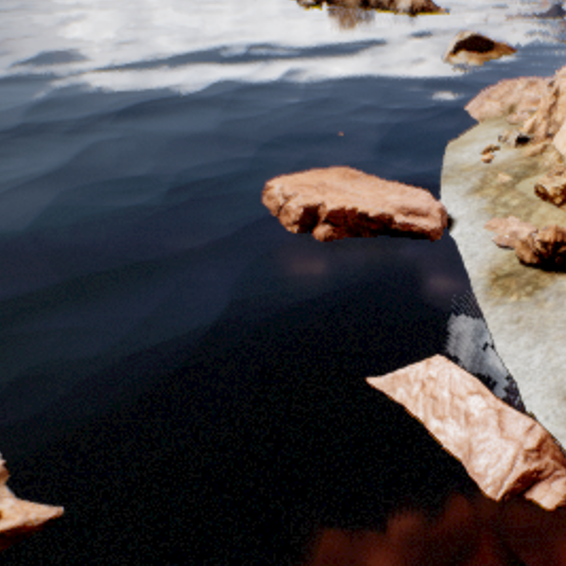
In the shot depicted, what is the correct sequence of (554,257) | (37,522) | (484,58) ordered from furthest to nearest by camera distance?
(484,58) → (554,257) → (37,522)

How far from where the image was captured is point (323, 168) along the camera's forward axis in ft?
70.1

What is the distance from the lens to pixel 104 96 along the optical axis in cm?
2935

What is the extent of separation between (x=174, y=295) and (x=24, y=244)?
185 inches

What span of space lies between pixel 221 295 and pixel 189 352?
2.13 m

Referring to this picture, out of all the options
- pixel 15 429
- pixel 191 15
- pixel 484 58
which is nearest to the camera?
pixel 15 429

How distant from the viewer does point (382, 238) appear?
55.3 feet

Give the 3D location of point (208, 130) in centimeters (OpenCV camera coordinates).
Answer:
(-231, -527, 2515)

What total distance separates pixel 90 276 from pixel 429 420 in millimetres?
8728

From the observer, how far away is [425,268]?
15.3 m

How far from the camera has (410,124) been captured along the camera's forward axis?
24974 millimetres

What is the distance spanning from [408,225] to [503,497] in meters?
8.46

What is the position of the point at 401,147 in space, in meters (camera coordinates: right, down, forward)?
(4.09, -4.56, 22.78)

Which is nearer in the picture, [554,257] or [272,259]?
[554,257]

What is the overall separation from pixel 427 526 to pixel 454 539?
43 centimetres

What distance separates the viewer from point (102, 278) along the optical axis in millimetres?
16127

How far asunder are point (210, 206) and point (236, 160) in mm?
3657

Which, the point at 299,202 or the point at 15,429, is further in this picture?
the point at 299,202

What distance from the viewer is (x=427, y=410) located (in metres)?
11.0

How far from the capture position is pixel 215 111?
89.1 ft

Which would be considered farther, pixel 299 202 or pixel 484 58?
pixel 484 58

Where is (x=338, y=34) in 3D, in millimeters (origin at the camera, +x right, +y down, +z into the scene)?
(3430, -14113, 39727)

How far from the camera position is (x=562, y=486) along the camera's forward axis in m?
9.13
